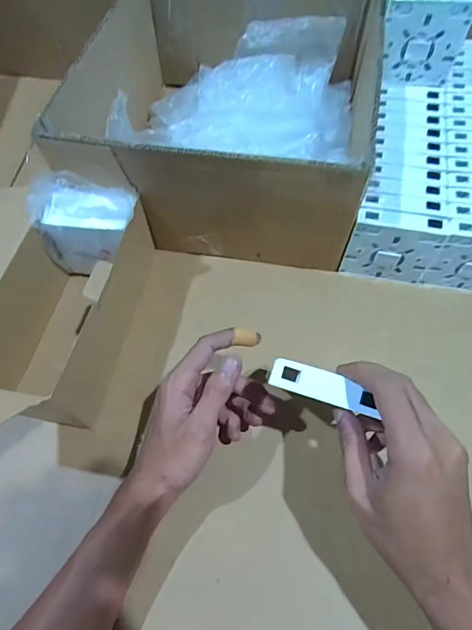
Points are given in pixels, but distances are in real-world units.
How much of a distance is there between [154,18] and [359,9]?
265 millimetres

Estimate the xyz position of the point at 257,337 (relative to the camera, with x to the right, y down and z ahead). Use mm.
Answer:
(18, 20, 344)

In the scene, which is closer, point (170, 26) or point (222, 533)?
point (222, 533)

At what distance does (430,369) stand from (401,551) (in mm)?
221

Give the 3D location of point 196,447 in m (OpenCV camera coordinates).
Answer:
(-0.029, 0.096, 0.294)

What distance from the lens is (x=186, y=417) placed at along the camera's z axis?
0.990ft

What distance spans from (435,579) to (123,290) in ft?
1.202

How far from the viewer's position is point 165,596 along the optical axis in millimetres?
319

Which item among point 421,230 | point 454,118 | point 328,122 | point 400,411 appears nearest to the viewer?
point 400,411

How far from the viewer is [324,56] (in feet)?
1.801

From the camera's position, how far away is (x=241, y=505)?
0.351 m

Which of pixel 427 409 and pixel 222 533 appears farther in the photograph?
pixel 222 533

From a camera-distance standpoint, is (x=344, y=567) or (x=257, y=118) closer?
(x=344, y=567)

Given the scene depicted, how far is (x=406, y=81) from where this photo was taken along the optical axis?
0.481m

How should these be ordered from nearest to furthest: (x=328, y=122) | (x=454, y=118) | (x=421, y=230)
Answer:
(x=421, y=230)
(x=454, y=118)
(x=328, y=122)

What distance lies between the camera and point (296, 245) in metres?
0.433

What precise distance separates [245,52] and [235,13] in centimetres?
4.6

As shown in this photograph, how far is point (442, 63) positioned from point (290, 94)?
17.9cm

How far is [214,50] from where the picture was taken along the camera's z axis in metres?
0.573

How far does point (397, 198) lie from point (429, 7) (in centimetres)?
19.9

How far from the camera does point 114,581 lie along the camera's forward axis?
0.948 ft

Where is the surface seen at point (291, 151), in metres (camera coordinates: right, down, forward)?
(0.067, -0.200, 0.497)

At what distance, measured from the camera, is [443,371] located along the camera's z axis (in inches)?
16.18
